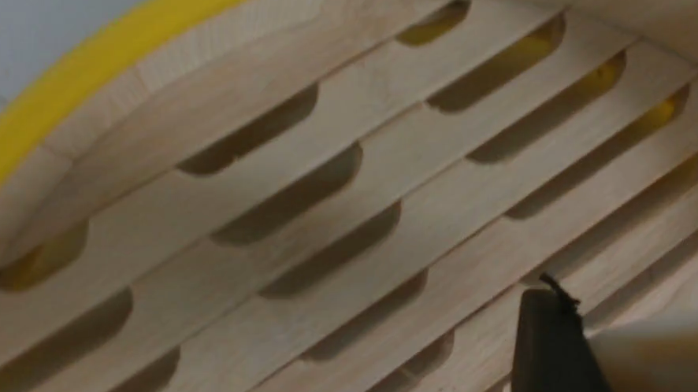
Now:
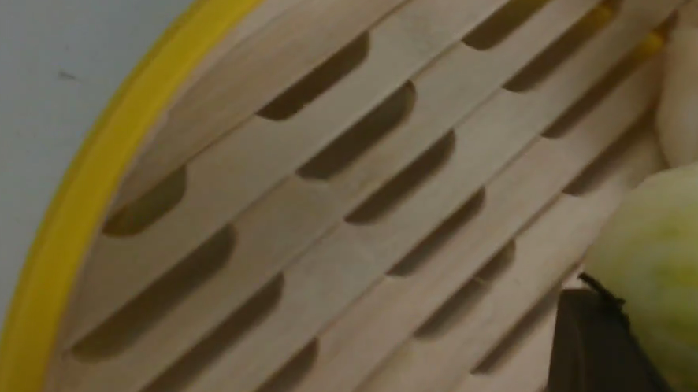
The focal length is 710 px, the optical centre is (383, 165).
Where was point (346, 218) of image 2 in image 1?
[260, 291]
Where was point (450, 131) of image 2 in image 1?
[396, 203]
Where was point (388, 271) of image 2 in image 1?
[301, 355]
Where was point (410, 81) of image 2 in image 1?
[358, 143]
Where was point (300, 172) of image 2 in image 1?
[215, 236]
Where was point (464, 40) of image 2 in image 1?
[428, 101]
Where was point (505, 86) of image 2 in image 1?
[469, 155]
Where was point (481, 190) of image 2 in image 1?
[423, 271]
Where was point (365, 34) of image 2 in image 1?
[314, 86]
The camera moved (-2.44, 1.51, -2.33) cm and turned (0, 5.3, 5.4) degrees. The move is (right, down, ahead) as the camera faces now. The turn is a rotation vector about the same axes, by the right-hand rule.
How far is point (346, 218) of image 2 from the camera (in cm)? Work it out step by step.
Same point in image 1: (260, 291)
Lens distortion: small
Corrected for the turn = (260, 291) rotated by (0, -5.3, -5.4) degrees = (204, 308)
Shift in x = 204 - 346 = -142 px
Pixels from centre = 204 - 383 = -179 px
Depth = (focal length · move right - pixels from centre · move ahead) / shift = (710 · (-2.44) - (-179) · (-2.33)) / (-142) = (-1732.4 - 417.07) / (-142) = -2149.47 / (-142) = 15.1 cm
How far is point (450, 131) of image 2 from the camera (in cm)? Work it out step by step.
Same point in image 1: (396, 203)
Lens distortion: small
Corrected for the turn = (396, 203) rotated by (0, -5.3, -5.4) degrees = (334, 205)
Shift in x = 334 - 450 = -116 px
Pixels from centre = 334 - 383 = -49 px
Depth = (focal length · move right - pixels from centre · move ahead) / shift = (710 · (-2.44) - (-49) · (-2.33)) / (-116) = (-1732.4 - 114.17) / (-116) = -1846.57 / (-116) = 15.9 cm
